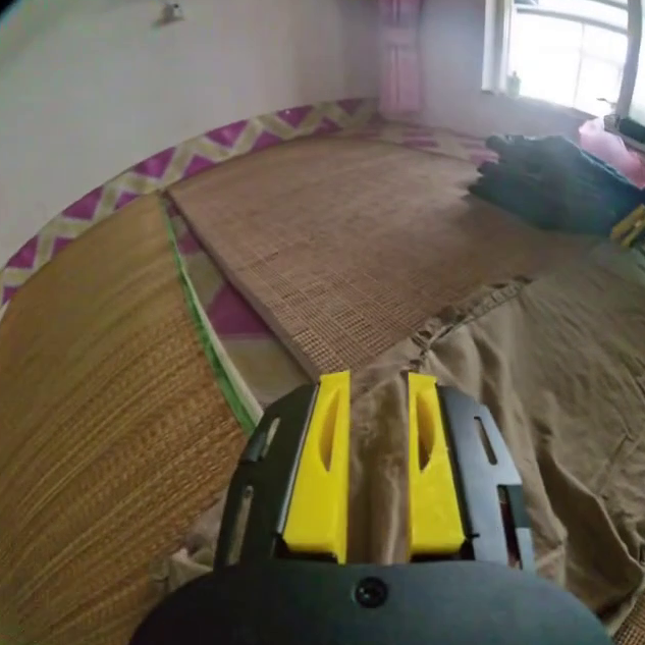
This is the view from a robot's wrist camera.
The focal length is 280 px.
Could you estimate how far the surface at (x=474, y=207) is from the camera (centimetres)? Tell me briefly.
The surface at (x=474, y=207) has a depth from the camera of 64 cm.

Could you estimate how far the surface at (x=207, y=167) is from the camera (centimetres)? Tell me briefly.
The surface at (x=207, y=167) has a depth from the camera of 146 cm.

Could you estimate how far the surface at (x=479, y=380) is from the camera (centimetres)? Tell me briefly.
The surface at (x=479, y=380) has a depth from the camera of 28 cm.

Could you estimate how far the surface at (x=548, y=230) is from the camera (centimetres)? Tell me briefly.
The surface at (x=548, y=230) has a depth from the camera of 53 cm.

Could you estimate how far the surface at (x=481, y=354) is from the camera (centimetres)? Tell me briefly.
The surface at (x=481, y=354) has a depth from the camera of 30 cm.

